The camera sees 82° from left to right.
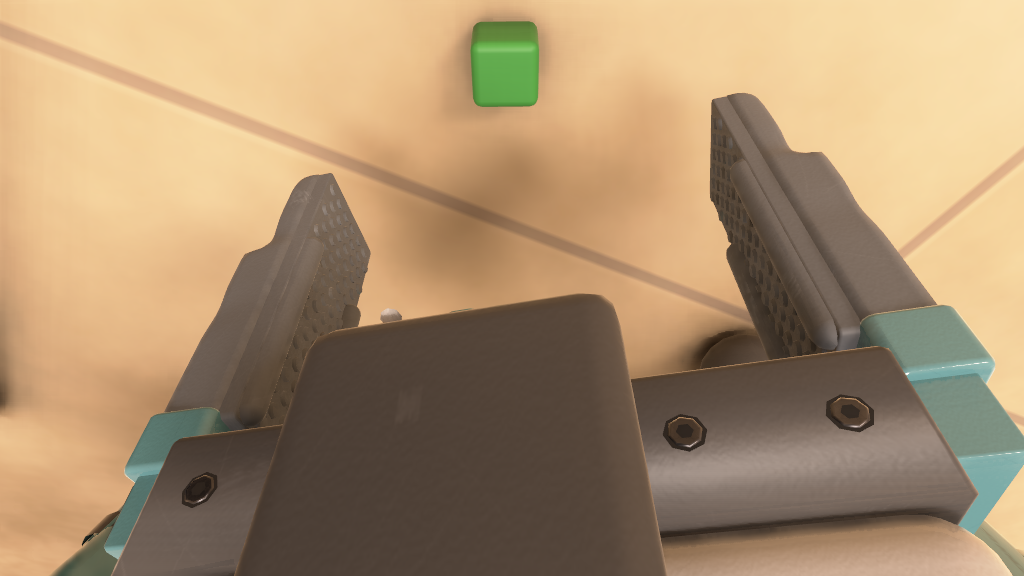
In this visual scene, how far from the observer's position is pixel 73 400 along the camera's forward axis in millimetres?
348

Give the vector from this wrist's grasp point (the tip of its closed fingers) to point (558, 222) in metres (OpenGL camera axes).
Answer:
(0.017, 0.001, -0.104)

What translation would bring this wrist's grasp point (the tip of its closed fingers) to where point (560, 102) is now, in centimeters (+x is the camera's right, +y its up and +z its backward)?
(1.5, 4.2, -6.6)

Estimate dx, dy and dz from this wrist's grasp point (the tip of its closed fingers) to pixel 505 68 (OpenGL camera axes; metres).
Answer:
(-0.005, 0.043, -0.034)

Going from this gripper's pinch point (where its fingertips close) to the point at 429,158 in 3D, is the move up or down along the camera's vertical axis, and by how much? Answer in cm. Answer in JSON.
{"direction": "up", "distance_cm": 2.4}

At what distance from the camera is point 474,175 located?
0.243 meters

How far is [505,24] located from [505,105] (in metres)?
0.026

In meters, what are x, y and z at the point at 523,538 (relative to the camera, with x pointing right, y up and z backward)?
(0.001, -0.017, -0.040)

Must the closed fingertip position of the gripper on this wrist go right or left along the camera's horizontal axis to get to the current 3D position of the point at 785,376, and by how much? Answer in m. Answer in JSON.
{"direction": "right", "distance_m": 0.029}

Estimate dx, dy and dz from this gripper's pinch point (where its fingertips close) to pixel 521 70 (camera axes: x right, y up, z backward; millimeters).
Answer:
(0, 42, -35)

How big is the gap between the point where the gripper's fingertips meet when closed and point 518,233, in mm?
108

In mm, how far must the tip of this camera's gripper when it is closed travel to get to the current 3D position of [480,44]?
59

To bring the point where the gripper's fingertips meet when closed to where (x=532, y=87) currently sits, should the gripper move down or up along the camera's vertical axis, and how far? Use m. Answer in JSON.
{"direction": "up", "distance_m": 0.038}

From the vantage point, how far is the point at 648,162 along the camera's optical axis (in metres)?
0.239

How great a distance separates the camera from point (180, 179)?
0.801 ft

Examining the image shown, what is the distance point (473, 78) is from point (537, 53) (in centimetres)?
2.2

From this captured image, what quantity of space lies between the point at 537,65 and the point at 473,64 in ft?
0.067

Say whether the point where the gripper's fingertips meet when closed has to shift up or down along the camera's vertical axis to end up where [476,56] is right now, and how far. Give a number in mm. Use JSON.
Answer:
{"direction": "up", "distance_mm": 46}

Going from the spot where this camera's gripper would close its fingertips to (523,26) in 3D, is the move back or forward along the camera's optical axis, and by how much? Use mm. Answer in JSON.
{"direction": "forward", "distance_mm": 40}

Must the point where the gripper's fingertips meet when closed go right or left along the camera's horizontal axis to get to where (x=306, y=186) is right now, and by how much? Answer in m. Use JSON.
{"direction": "left", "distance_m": 0.054}
